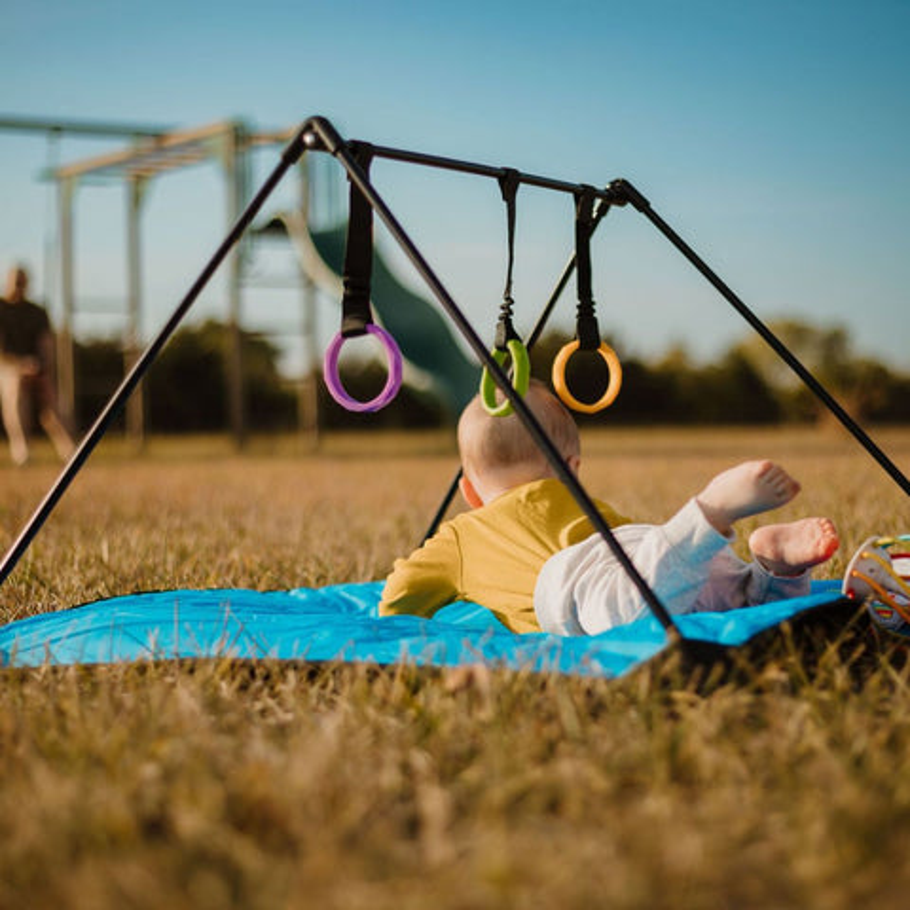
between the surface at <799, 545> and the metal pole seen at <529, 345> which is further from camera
the metal pole seen at <529, 345>
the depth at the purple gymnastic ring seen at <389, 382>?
approx. 1.58 m
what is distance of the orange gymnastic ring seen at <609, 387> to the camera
approx. 1.66 m
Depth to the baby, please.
approx. 1.53 m
